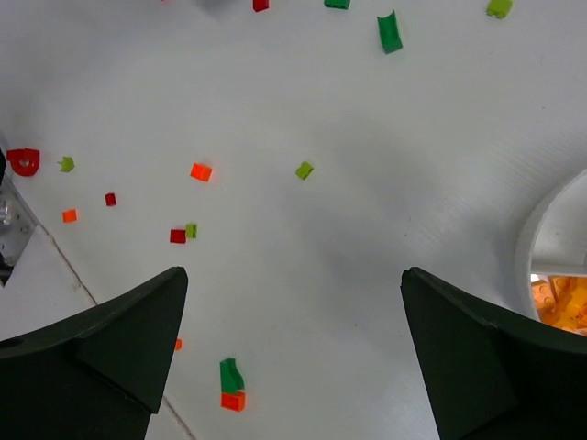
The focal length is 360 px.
Camera's-eye view: which sideways move, left or right, would risk hitting the orange lego at pixel (x=233, y=402)?
1) left
2) right
1) left
To crop this photo so the light green lego at pixel (x=306, y=169) is cut out but the small orange brick at pixel (x=200, y=171) stays in, which side should be trimmed: left or right?
1) right
2) left
1) right
If a robot mixed up left and right and fetched what it thought was the right one of the light green lego at pixel (x=306, y=169) and the small orange brick at pixel (x=200, y=171) in this image, which would it bring, the small orange brick at pixel (x=200, y=171) or the light green lego at pixel (x=306, y=169)?
1) the light green lego
2) the small orange brick
2) the small orange brick
Suppose a haze effect is added that grows stronger toward the top of the picture; which of the orange lego at pixel (x=233, y=402) or the small orange brick at pixel (x=200, y=171) looks hazier?
1) the orange lego
2) the small orange brick
2) the small orange brick
